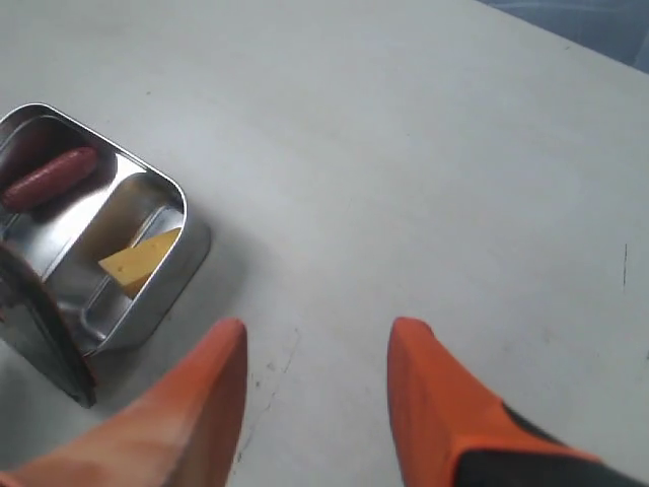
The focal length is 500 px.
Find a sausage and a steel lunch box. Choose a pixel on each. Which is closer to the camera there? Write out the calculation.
Sausage: at (50, 178), depth ≈ 44.5 cm
Steel lunch box: at (188, 245), depth ≈ 38.7 cm
Comparison: 38.7 < 44.5
Closer: steel lunch box
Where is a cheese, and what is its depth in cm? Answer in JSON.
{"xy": [141, 263], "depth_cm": 38.0}
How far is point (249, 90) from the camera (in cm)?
48.1
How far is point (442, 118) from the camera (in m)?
0.418
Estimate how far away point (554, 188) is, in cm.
37.2
